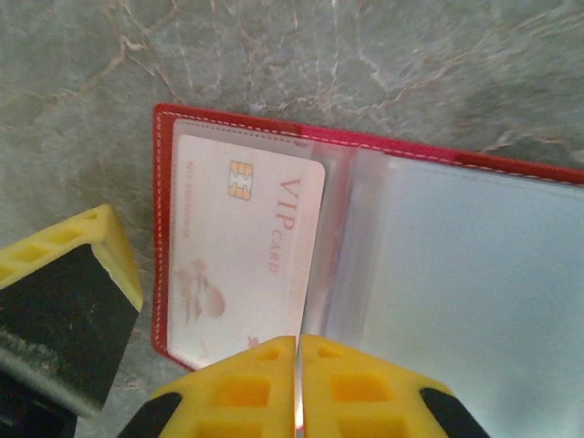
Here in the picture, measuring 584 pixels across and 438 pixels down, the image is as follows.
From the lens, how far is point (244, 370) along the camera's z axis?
0.071 metres

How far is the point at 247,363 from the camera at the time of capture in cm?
7.4

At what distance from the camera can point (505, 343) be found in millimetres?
87

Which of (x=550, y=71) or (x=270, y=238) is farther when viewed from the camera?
(x=270, y=238)

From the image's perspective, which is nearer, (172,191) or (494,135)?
(494,135)

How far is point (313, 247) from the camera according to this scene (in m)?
0.111

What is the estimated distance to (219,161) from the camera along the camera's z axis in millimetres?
121

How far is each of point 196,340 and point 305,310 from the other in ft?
0.185

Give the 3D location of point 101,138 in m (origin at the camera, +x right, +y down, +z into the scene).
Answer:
(-0.085, -0.034, 0.154)

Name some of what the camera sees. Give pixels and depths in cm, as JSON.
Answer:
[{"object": "card", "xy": [247, 255], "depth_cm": 12.3}, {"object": "open wallet", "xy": [229, 122], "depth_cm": 11.8}]

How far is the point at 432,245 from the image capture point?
0.091 metres

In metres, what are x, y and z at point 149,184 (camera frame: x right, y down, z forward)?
(-0.060, -0.013, 0.145)

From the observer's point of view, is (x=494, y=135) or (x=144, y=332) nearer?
(x=494, y=135)

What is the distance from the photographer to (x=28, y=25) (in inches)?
6.46

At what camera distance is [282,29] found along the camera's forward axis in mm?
104

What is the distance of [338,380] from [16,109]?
21.0 centimetres

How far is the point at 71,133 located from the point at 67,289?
0.096m
